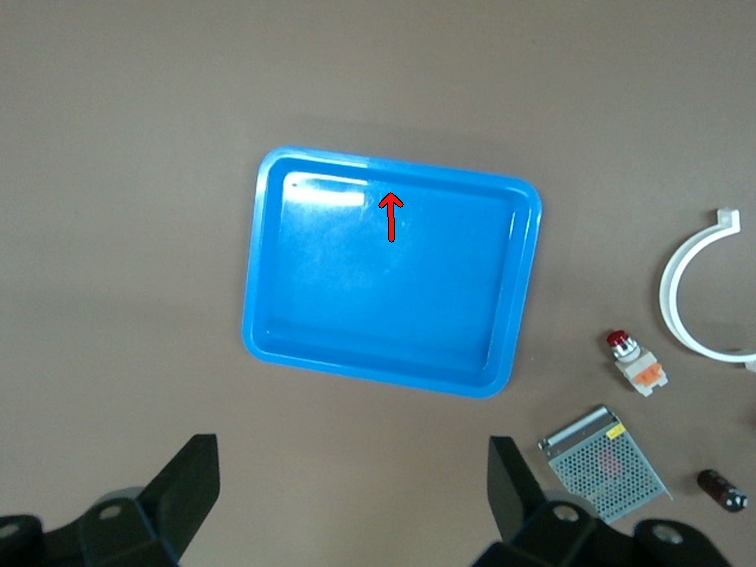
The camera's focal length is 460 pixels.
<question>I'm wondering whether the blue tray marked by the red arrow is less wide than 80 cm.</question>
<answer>yes</answer>
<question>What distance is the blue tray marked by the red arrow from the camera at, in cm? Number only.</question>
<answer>55.9</answer>
